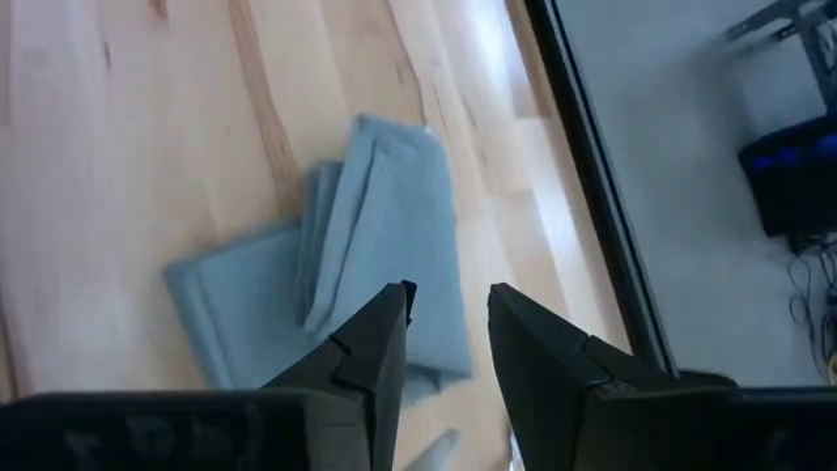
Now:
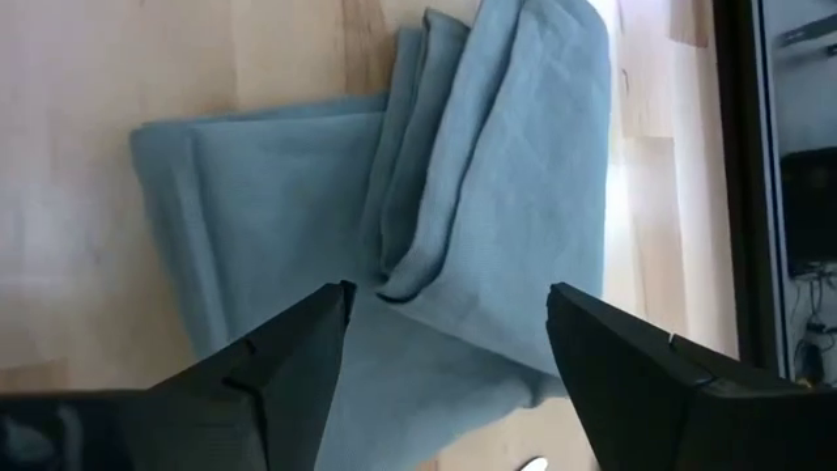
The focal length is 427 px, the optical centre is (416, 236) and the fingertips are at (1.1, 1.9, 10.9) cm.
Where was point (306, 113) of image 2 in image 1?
[255, 239]
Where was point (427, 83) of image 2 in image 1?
[319, 209]
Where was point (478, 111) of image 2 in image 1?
[350, 220]
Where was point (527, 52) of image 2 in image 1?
[379, 177]
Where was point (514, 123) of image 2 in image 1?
[376, 221]
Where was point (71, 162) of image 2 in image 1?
[133, 291]
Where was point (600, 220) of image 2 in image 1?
[455, 271]
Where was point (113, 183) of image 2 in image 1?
[155, 298]
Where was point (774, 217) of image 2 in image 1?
[624, 228]
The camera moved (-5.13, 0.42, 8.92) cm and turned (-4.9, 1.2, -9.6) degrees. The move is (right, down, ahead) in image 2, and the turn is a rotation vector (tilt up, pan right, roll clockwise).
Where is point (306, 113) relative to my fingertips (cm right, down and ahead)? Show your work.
In image 1: (255, 239)
Lens distortion: small
Without the rotation = (255, 239) rotated by (4.9, -1.2, 9.6) degrees = (249, 174)
Disparity in y = 174 − 113 = 61 px
Pixels from centre = 174 − 236 = -62 px
Depth = (focal length × move down − pixels from centre × move ahead) ÷ disparity = (427 × 0.42 − (-62) × 8.92) ÷ 61 = (179.34 − (-553.04)) ÷ 61 = 732.38 ÷ 61 = 12.0 cm
Right of the camera = (x − centre x) × depth ÷ focal length = (306 − 416) × 12.0 ÷ 427 = -3.1 cm
Down from the camera = (y − centre y) × depth ÷ focal length = (113 − 236) × 12.0 ÷ 427 = -3.5 cm
Offset = (right, down, depth) − fingertips = (-3.1, -3.5, 12.0) − (1.1, 1.9, 10.9) = (-4.2, -5.4, 1.1) cm
Would the fingertips close on that exact spot? no
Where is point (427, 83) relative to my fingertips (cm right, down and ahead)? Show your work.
In image 1: (319, 209)
Lens distortion: small
Without the rotation = (319, 209) rotated by (4.9, -1.2, 9.6) degrees = (318, 155)
Disparity in x = 318 − 427 = -109 px
Pixels from centre = 318 − 416 = -98 px
Depth = (focal length × move right − pixels from centre × move ahead) ÷ disparity = (427 × (-5.13) − (-98) × 8.92) ÷ (-109) = (-2190.51 − (-874.16)) ÷ (-109) = -1316.35 ÷ (-109) = 12.1 cm
Right of the camera = (x − centre x) × depth ÷ focal length = (427 − 416) × 12.1 ÷ 427 = 0.3 cm
Down from the camera = (y − centre y) × depth ÷ focal length = (83 − 236) × 12.1 ÷ 427 = -4.3 cm
Offset = (right, down, depth) − fingertips = (0.3, -4.3, 12.1) − (1.1, 1.9, 10.9) = (-0.8, -6.2, 1.2) cm
Would the fingertips close on that exact spot? no
